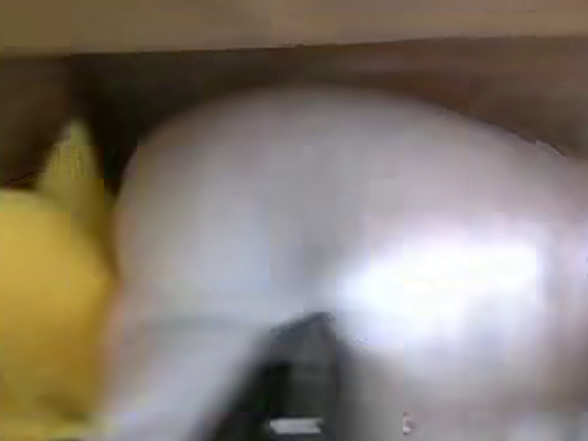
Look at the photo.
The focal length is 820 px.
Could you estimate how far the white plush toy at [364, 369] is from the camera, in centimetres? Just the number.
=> 9.6
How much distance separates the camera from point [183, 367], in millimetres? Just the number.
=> 98
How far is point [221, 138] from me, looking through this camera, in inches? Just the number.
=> 4.3
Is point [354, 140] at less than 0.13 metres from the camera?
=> yes
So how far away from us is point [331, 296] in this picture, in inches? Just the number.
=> 3.9
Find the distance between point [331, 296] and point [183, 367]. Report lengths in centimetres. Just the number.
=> 1.9
